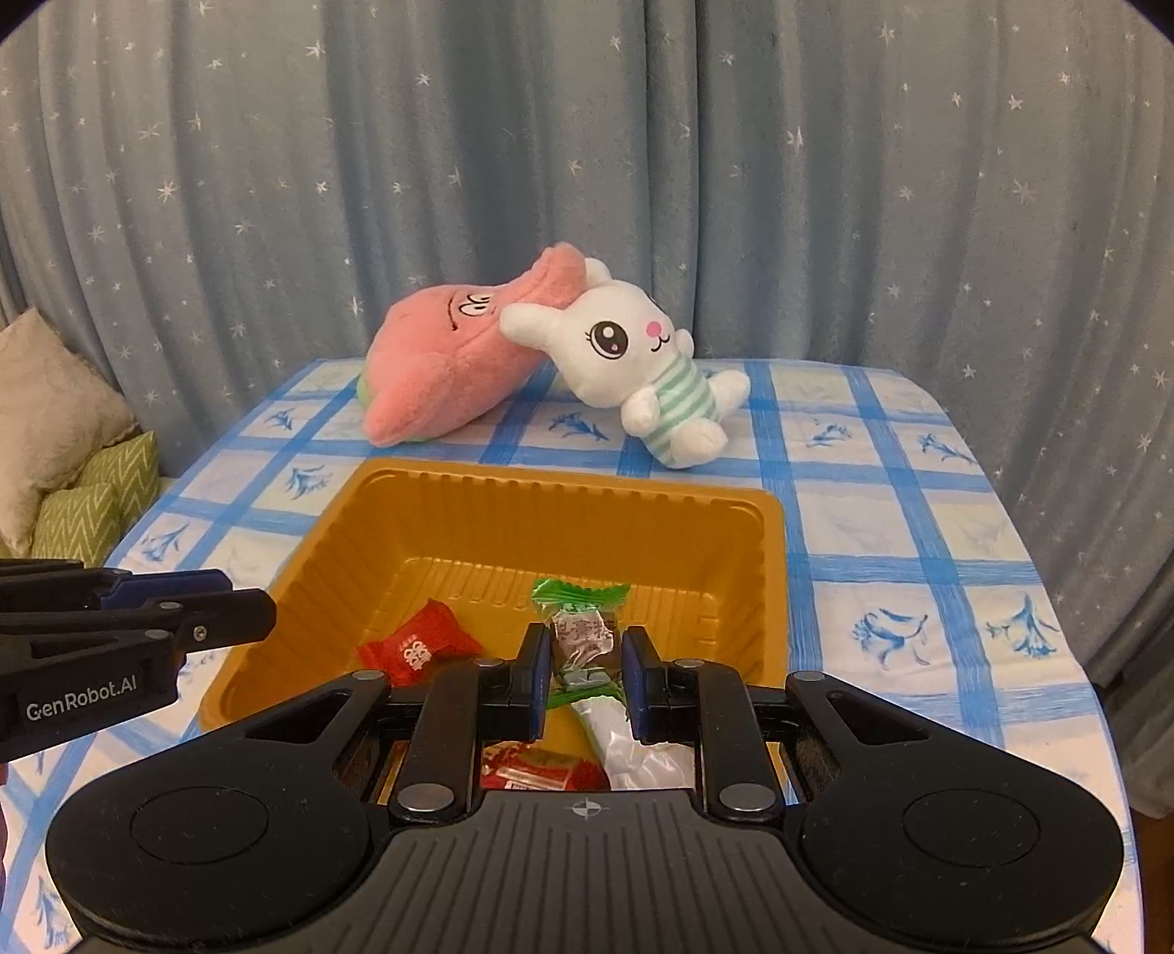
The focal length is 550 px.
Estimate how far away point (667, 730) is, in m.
0.092
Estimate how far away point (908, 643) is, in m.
0.288
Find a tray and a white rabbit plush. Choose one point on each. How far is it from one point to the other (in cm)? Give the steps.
Tray: at (409, 531), depth ≈ 36.1 cm
White rabbit plush: at (613, 346), depth ≈ 37.5 cm
Difference across the image ≈ 19.1 cm
Depth difference = 37.5 - 36.1 = 1.4 cm
Total distance = sqrt(difference across the image^2 + depth difference^2) = sqrt(19.1^2 + 1.4^2) = 19.2 cm
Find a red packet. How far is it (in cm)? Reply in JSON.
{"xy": [430, 637], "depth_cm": 29.2}
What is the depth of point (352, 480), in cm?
33.7
